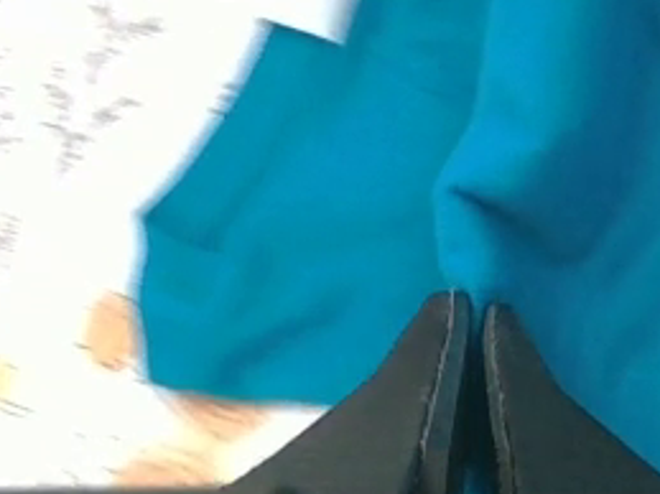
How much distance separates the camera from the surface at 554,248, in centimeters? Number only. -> 20.2
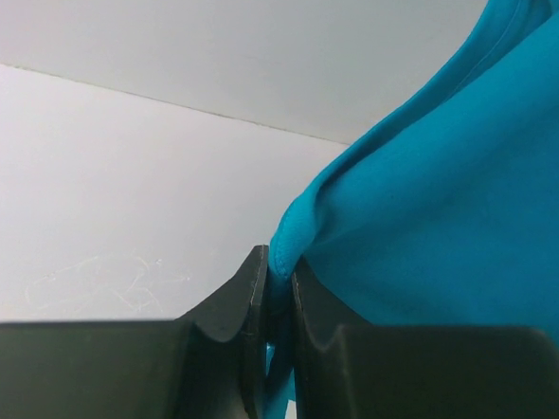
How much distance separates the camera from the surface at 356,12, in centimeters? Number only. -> 27.6
